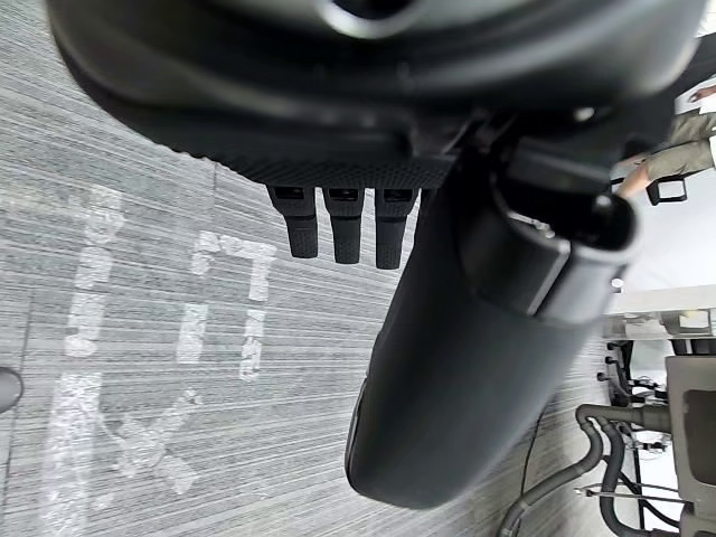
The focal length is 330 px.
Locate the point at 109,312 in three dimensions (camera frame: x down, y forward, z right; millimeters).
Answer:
(49, 553, -437)

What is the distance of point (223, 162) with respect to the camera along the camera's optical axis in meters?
0.06

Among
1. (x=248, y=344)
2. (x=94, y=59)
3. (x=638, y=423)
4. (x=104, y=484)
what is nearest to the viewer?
(x=94, y=59)

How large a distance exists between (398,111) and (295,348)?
785 mm

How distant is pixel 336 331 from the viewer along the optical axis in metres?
0.88

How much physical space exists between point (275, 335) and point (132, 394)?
0.907 feet

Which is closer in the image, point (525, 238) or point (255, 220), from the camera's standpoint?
point (525, 238)

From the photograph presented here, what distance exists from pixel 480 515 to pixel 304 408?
904 millimetres

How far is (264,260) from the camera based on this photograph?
755mm

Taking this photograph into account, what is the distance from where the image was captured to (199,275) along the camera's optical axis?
2.162 ft

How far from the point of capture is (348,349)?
35.48 inches

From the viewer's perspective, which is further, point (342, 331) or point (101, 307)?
point (342, 331)

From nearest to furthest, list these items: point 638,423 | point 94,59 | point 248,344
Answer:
1. point 94,59
2. point 248,344
3. point 638,423

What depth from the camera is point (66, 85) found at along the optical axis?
0.52 m

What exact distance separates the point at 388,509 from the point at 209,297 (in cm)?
74.9

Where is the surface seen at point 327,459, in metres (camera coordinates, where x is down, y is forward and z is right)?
(0.428, 0.811, -0.111)

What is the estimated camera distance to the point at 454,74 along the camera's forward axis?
0.04 m

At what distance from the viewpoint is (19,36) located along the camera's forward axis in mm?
481

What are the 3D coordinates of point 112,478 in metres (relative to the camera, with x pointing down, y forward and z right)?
(0.316, 0.533, -0.421)

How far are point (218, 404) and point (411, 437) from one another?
0.70 metres

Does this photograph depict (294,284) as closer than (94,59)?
No

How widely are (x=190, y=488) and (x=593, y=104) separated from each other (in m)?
0.78

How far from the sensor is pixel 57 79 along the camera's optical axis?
1.690 ft
